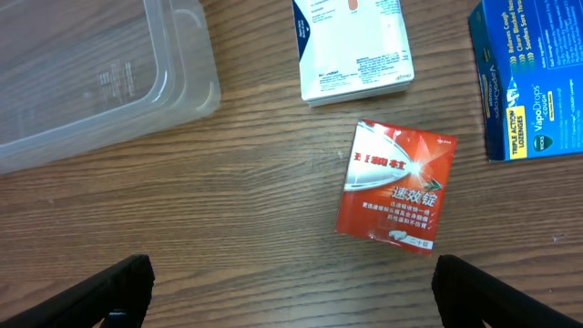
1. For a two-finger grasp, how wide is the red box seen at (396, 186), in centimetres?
6.7 centimetres
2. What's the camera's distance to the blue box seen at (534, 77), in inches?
7.4 inches
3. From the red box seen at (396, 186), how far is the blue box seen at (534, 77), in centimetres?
11.0 centimetres
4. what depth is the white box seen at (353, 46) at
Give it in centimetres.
21.0 centimetres
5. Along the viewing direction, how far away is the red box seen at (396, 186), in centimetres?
21.0 centimetres
